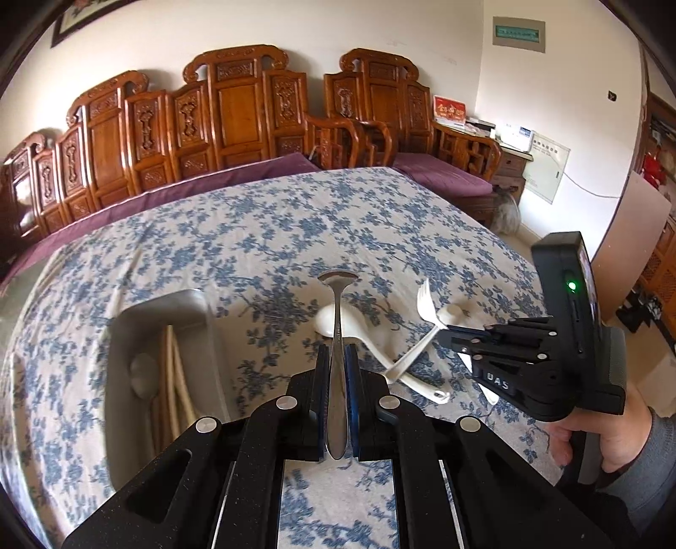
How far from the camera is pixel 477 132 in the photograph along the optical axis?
4.398 ft

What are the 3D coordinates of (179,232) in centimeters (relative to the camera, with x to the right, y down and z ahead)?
(-30.9, -10.8, 43.3)

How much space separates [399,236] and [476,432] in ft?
1.33

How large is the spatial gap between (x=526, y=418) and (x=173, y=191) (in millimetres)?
1266

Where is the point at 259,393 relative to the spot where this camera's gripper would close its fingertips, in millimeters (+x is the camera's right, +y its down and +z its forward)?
(-75, 66, 95)

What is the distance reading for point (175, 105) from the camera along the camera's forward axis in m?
0.82

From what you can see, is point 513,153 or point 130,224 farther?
point 513,153

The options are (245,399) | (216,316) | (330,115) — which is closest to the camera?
(245,399)

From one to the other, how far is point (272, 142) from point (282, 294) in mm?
1095

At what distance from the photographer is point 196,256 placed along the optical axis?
37.7cm

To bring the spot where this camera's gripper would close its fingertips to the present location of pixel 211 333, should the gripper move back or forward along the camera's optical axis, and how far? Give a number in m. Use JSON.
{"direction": "forward", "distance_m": 0.080}

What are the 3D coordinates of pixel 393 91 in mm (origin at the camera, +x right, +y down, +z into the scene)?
(328, -1142, 1176)

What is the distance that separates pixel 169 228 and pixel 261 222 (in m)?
0.21

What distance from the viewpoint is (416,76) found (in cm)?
115.1

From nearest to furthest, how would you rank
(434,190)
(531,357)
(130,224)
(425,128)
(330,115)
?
(531,357), (130,224), (434,190), (330,115), (425,128)

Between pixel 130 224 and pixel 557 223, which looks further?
pixel 557 223

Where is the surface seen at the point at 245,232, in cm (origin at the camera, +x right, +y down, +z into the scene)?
(-16.2, -9.6, 43.0)

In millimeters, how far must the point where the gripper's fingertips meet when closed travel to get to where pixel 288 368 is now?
136

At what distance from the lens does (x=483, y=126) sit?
4.469 feet

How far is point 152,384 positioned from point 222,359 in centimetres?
8.8

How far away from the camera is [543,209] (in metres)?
1.30

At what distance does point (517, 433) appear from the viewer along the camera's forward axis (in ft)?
0.62

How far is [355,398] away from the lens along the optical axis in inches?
3.28

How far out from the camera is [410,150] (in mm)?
1389

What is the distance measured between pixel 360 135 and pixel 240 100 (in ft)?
2.33

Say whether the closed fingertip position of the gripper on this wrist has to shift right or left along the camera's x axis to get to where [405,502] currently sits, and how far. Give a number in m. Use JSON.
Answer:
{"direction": "right", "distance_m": 0.016}
